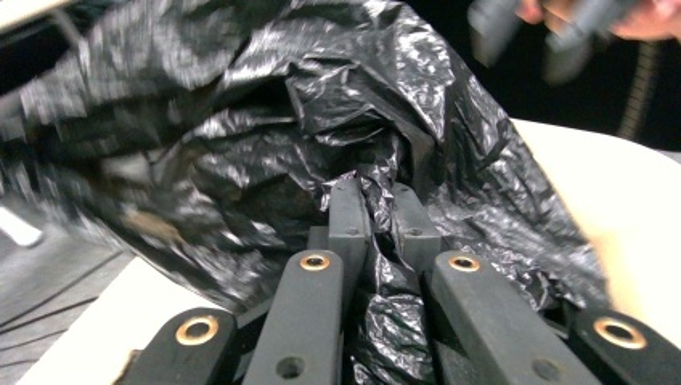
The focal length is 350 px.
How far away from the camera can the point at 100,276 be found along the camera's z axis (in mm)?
1291

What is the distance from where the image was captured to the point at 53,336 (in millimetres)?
1150

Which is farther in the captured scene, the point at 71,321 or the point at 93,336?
the point at 71,321

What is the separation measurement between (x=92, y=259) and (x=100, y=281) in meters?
0.13

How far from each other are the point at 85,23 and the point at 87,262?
128.1 centimetres

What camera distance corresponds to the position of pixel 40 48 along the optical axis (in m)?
1.66

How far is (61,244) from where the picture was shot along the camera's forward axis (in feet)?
4.65

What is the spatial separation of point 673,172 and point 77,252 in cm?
173.2

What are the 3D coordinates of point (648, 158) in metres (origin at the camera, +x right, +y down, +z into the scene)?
(0.149, -0.017, 0.167)

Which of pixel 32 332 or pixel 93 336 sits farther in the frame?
pixel 32 332

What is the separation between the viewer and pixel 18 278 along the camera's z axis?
132.7 centimetres

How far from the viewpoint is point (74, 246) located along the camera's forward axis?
1404 millimetres

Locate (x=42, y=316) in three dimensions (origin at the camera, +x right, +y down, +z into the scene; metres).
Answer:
(-1.036, 0.433, 1.203)

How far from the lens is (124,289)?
1.651 ft

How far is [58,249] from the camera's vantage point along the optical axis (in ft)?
4.59

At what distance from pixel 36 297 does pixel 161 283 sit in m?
1.17
